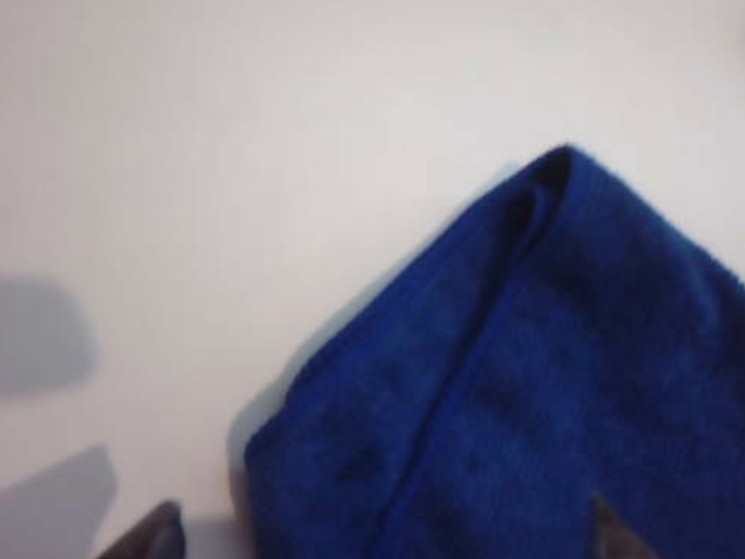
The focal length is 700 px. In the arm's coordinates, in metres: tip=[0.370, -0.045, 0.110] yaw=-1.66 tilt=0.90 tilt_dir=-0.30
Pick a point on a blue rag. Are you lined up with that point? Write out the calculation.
Blue rag: pixel (564, 355)
Going straight down, the gripper lands at: (327, 519)
Offset right in the image ~ 0.057 m
Offset up in the image ~ 0.041 m
Image right, in the arm's axes = (cos(yaw), sin(yaw)) = (cos(-1.66), sin(-1.66)) = (-0.089, -0.996)
Image up, in the arm's axes = (-sin(yaw), cos(yaw)) = (0.996, -0.089)
Move = offset right * image right + offset up * image up = 0.057 * (-0.089, -0.996) + 0.041 * (0.996, -0.089) = (0.036, -0.060) m
New position = tip + move = (0.370, -0.045) + (0.036, -0.060) = (0.406, -0.105) m
Length of the move = sqrt(0.036**2 + (-0.060)**2) = 0.070 m
Lined up (within 0.02 m)? 0.070 >= 0.02, so no
